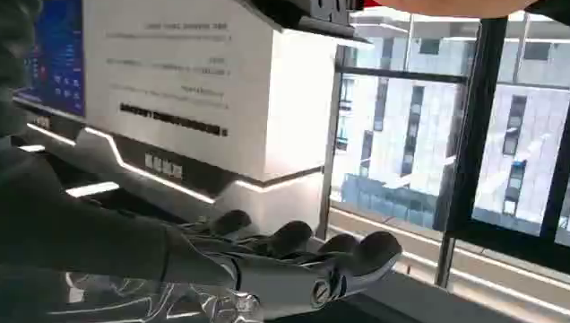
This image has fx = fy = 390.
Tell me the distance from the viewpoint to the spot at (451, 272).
about 394 cm

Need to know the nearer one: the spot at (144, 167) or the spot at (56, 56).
the spot at (144, 167)

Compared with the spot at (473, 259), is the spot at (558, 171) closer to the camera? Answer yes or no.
yes

